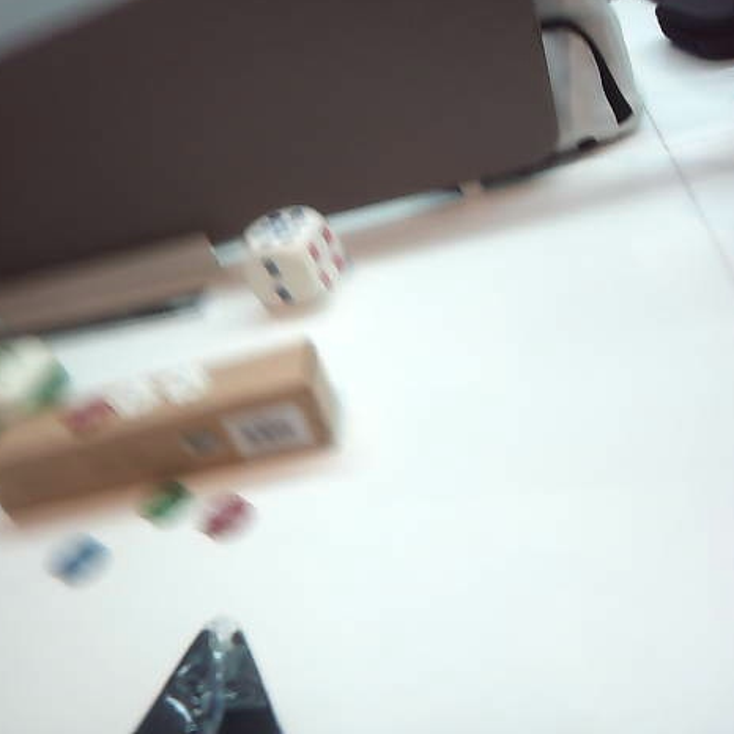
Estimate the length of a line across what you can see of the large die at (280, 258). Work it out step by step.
Real size ≈ 10.7 cm
Edges: (245, 267), (341, 243)
Size in pixels = √((341 − 245)² + (267 − 243)²) = 99 px
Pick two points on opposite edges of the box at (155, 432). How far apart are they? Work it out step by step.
Real size ≈ 8.7 cm
Edges: (144, 378), (166, 480)
Size in pixels = √((166 − 144)² + (480 − 378)²) = 104 px
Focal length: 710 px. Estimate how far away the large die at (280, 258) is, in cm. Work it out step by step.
Distance from the camera = focal length × real size ÷ size in pixels = 710 × 10.7 ÷ 99 = 76.7 cm
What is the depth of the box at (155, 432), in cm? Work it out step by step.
Distance from the camera = focal length × real size ÷ size in pixels = 710 × 8.7 ÷ 104 = 59.4 cm
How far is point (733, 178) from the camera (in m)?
0.66
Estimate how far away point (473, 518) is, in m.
0.44
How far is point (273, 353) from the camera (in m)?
0.57
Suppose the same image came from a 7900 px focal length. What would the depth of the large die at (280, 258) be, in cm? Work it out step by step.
Distance from the camera = focal length × real size ÷ size in pixels = 7900 × 10.7 ÷ 99 = 853.8 cm
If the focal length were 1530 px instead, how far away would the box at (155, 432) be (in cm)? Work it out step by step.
Distance from the camera = focal length × real size ÷ size in pixels = 1530 × 8.7 ÷ 104 = 128.0 cm
